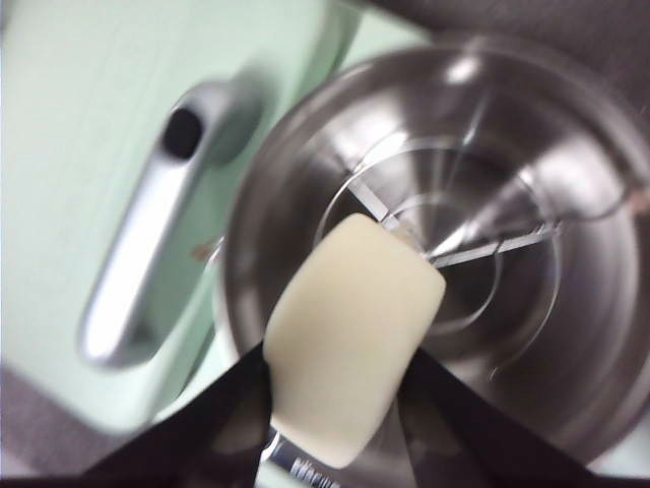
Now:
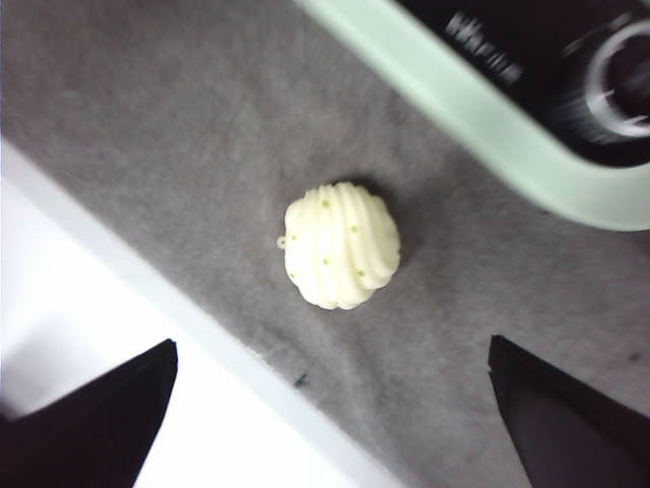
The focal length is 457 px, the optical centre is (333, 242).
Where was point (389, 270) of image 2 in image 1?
out of view
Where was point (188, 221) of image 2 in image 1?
out of view
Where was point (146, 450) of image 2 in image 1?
on the gripper
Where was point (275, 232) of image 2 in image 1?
out of view
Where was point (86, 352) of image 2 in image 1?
out of view
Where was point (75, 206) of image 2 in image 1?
out of view
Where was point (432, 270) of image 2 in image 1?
out of view
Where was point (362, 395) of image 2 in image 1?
out of view
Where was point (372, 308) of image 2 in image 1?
out of view
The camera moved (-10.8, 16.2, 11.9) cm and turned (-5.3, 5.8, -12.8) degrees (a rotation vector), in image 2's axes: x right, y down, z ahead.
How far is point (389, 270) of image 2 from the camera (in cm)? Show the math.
Same point in image 1: out of view, so can't triangulate
Depth by eye ≈ 20.1 cm
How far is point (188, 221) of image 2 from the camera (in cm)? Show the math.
Same point in image 1: out of view, so can't triangulate
Depth by eye ≈ 23.4 cm
